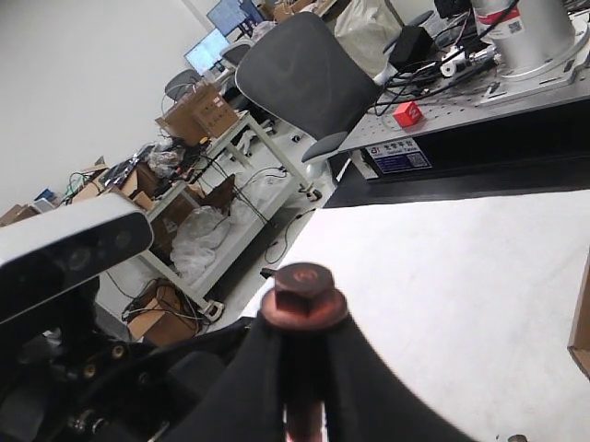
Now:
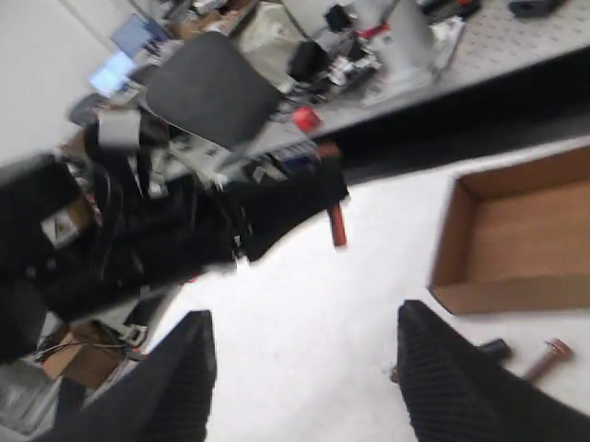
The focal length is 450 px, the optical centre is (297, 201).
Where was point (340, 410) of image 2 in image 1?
hidden
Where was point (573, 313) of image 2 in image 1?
out of view
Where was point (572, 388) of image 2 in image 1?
out of view
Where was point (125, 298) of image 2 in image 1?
moved
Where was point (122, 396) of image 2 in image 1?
on the gripper
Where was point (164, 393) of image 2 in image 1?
on the gripper
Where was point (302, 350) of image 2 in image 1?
hidden
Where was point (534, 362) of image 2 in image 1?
out of view
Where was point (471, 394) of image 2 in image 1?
on the gripper
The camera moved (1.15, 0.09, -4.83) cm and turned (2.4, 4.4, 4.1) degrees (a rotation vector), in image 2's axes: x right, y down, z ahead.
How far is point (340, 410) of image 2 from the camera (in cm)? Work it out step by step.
Match in image 1: hidden, so can't triangulate
Depth by eye ~ 49.8 cm
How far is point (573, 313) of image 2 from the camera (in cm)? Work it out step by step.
Match in image 1: out of view, so can't triangulate
Depth by eye ~ 40.6 cm
